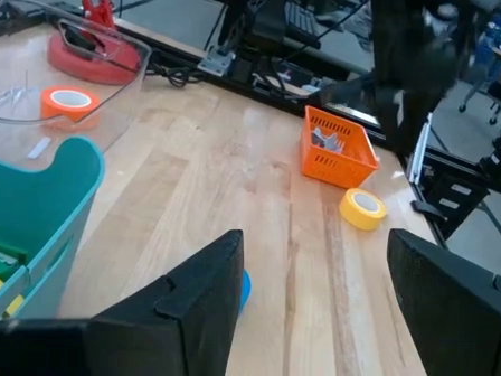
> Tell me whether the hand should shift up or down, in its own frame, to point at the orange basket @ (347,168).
The gripper should go down.
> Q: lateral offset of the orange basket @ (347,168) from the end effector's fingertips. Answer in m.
Roughly 0.084m to the right.
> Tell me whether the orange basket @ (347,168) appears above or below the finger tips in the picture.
In the picture, the orange basket @ (347,168) is above the finger tips.
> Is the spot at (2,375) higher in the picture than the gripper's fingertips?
No.
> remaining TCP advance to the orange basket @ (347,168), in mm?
403mm ahead.
